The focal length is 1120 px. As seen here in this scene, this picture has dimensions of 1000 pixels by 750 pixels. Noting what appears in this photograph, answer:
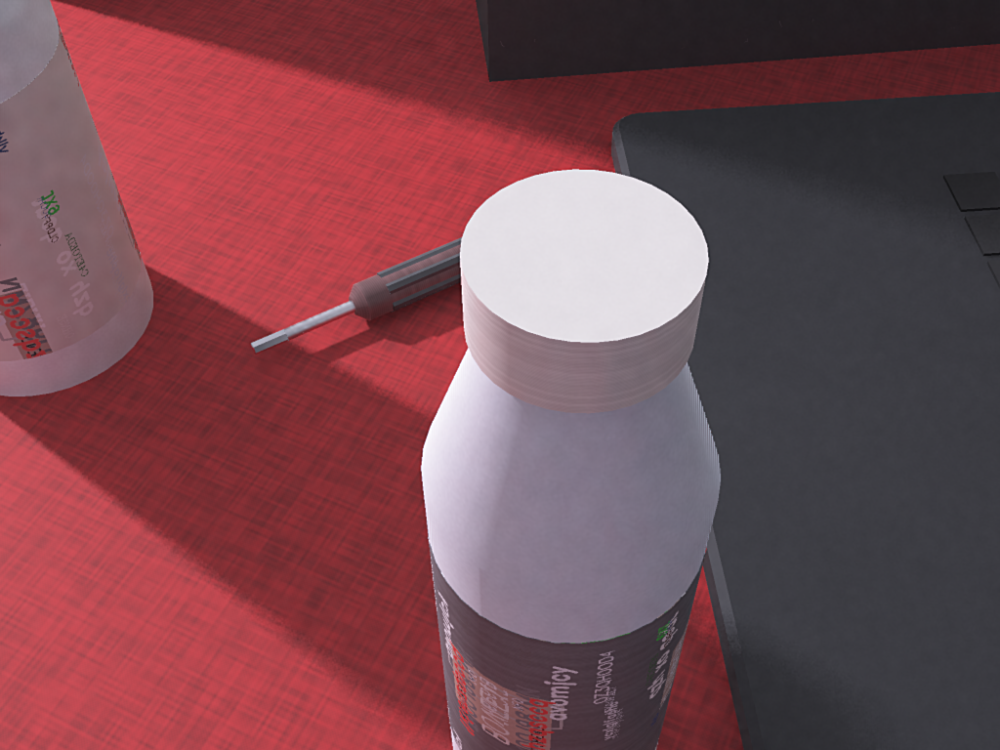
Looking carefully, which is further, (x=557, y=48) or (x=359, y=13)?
(x=359, y=13)

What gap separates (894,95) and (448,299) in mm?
182

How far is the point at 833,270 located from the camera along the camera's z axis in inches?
12.62

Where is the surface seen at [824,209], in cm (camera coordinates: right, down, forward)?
(9.8, -5.0, 33.7)

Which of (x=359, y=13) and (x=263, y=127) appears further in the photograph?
(x=359, y=13)

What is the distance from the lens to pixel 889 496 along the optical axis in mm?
271

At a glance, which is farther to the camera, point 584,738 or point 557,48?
point 557,48

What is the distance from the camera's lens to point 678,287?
13.1 cm

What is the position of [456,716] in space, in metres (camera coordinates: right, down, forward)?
(-0.008, 0.066, 0.216)

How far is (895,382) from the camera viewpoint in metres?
0.294

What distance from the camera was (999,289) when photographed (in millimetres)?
315

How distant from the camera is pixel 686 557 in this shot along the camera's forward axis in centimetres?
16.0

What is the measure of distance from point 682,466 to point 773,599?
4.54 inches

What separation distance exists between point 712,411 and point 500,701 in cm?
12.2

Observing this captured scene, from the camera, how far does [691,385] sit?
0.502 ft

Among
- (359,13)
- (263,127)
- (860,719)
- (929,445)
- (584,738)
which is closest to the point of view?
(584,738)

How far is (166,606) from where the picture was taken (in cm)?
26.8

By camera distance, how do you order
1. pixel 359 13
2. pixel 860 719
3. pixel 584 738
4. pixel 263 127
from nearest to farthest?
pixel 584 738, pixel 860 719, pixel 263 127, pixel 359 13

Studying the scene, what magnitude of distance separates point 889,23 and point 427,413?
0.230 meters

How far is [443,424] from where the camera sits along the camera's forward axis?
16.0 cm

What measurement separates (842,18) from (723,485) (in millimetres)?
207

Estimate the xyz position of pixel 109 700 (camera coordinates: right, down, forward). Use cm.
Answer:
(-8.8, 7.4, 25.3)

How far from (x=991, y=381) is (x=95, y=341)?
0.241 meters
